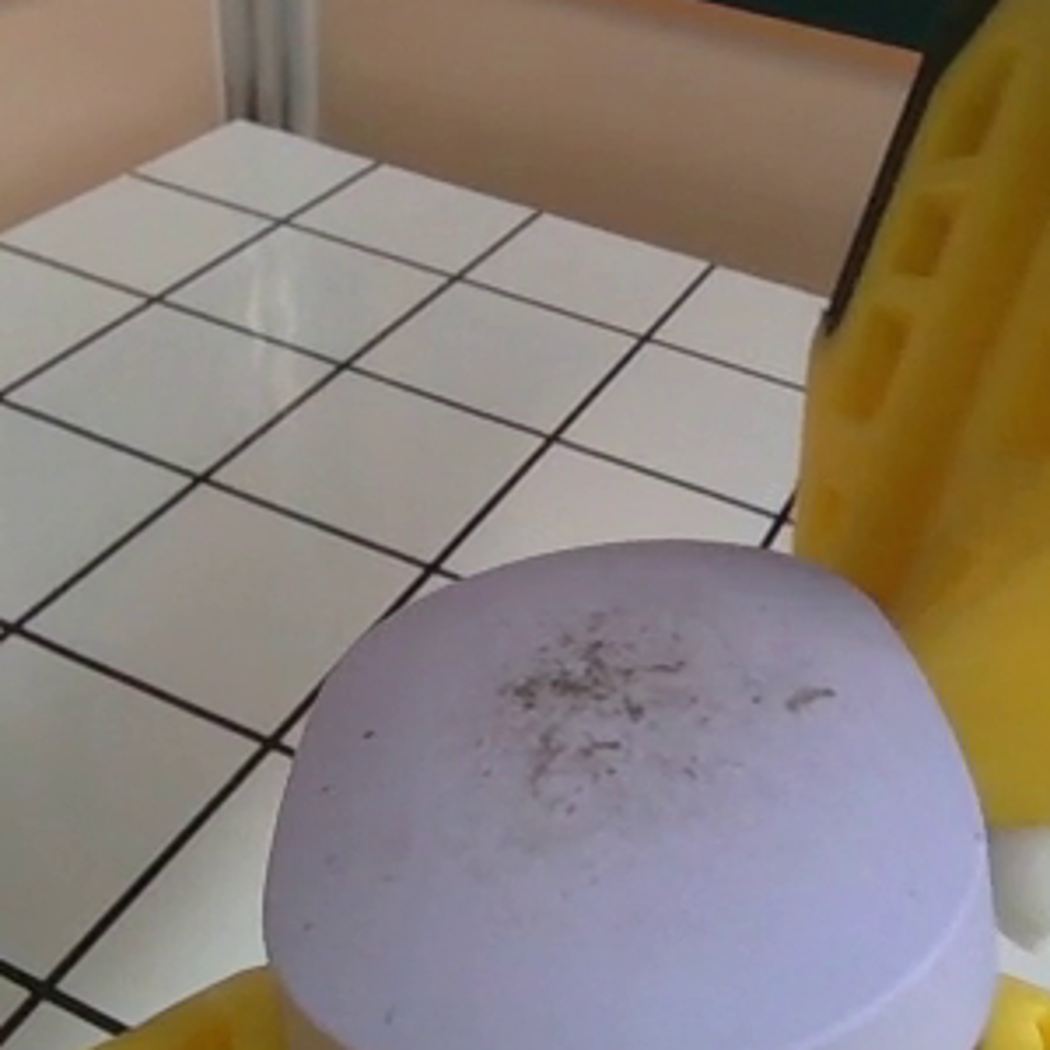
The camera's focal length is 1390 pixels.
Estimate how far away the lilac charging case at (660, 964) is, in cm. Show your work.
Physical span: about 3.6 cm
Endpoints: (275, 971), (995, 959)
Apparent span = sqrt((995 - 275)^2 + (971 - 959)^2) = 720 px
Depth = focal length * physical span / apparent span = 1390 * 3.6 / 720 = 7.0 cm
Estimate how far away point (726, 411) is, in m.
0.60
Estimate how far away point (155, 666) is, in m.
0.44
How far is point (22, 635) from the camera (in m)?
0.45
